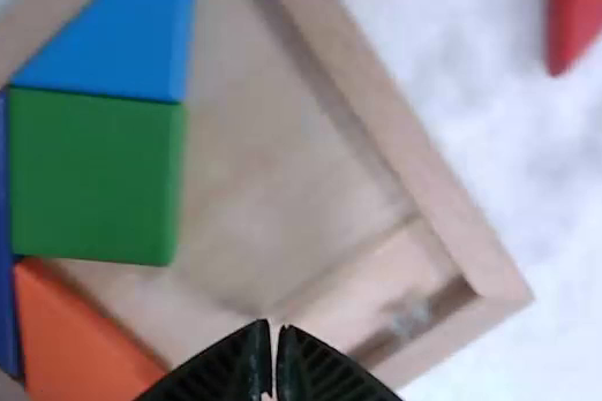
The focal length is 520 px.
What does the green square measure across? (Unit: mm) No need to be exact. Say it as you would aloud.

Thirty-five millimetres

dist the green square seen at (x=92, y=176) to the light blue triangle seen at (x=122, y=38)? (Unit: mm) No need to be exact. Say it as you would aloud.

Twenty-nine millimetres

